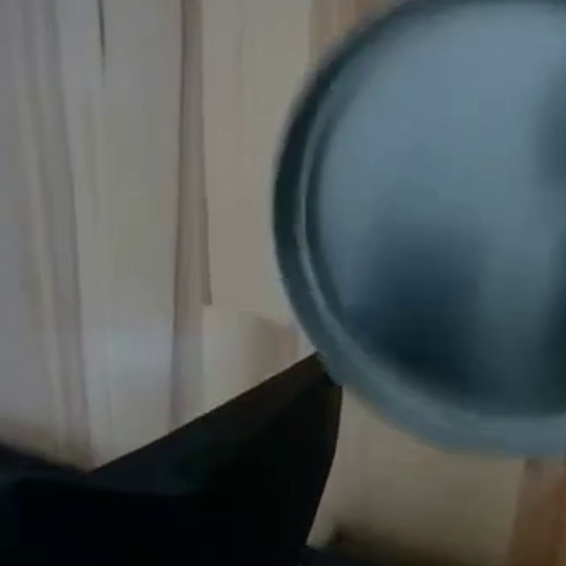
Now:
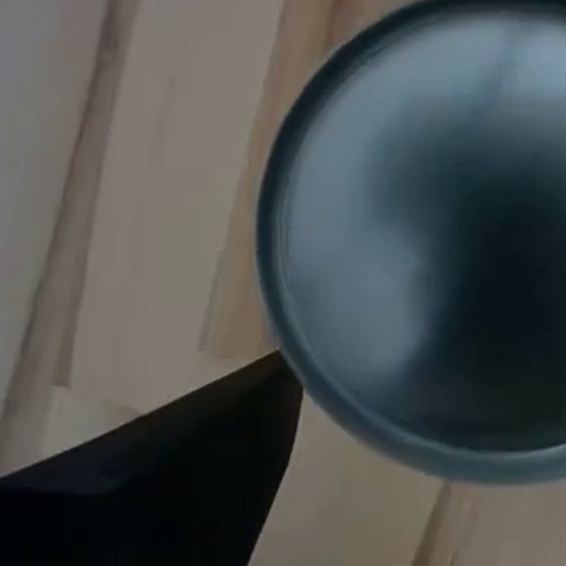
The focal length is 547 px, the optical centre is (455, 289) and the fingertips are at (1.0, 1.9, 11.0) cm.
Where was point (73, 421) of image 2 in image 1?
[221, 335]
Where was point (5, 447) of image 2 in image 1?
[180, 365]
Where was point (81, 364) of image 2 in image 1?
[218, 283]
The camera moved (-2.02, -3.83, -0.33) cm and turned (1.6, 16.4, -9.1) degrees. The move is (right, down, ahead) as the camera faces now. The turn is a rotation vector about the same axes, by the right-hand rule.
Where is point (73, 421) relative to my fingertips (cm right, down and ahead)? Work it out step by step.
In image 1: (221, 335)
Lens distortion: small
Corrected for the turn = (221, 335) rotated by (-1.6, -16.4, 9.1) degrees = (-4, 302)
Disparity in y = 302 − 421 = -119 px
Pixels from centre = 302 − 289 = 13 px
Depth = (focal length × move down − pixels from centre × move ahead) ÷ disparity = (547 × (-3.83) − 13 × (-0.33)) ÷ (-119) = (-2095.01 − (-4.29)) ÷ (-119) = -2090.72 ÷ (-119) = 17.6 cm
Right of the camera ≈ -12.5 cm
Down from the camera ≈ 4.3 cm
Offset = (right, down, depth) − fingertips = (-12.5, 4.3, 17.6) − (1.0, 1.9, 11.0) = (-13.5, 2.4, 6.6) cm
Is that point where the fingertips would close? no
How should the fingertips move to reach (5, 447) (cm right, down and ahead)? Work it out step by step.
In image 1: (180, 365)
Lens distortion: small
Corrected for the turn = (180, 365) rotated by (-1.6, -16.4, 9.1) degrees = (-71, 331)
Disparity in y = 331 − 447 = -116 px
Pixels from centre = 331 − 289 = 42 px
Depth = (focal length × move down − pixels from centre × move ahead) ÷ disparity = (547 × (-3.83) − 42 × (-0.33)) ÷ (-116) = (-2095.01 − (-13.86)) ÷ (-116) = -2081.15 ÷ (-116) = 17.9 cm
Right of the camera ≈ -14.9 cm
Down from the camera ≈ 5.3 cm
Offset = (right, down, depth) − fingertips = (-14.9, 5.3, 17.9) − (1.0, 1.9, 11.0) = (-15.9, 3.4, 6.9) cm
Is that point where the fingertips would close? no
